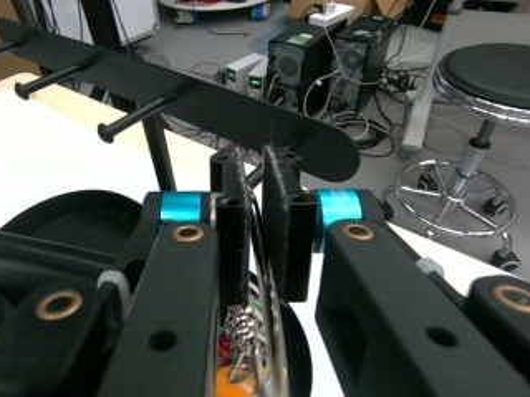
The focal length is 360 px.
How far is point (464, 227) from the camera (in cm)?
113.4
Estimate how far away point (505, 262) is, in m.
1.006
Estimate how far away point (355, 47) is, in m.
1.430
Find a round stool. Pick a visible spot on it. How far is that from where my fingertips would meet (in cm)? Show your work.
Where the fingertips would meet: at (251, 219), depth ≈ 11.2 cm
Round stool: at (505, 80), depth ≈ 74.9 cm
Ahead = object depth − fingertip depth = 74.9 − 11.2 = 63.7 cm
Right of the fingertips ≈ 58.4 cm
Down from the fingertips ≈ -25.4 cm
Total distance = √(ahead² + right² + down²) = √(63.7² + 58.4² + (-25.4)²) = 90.1 cm
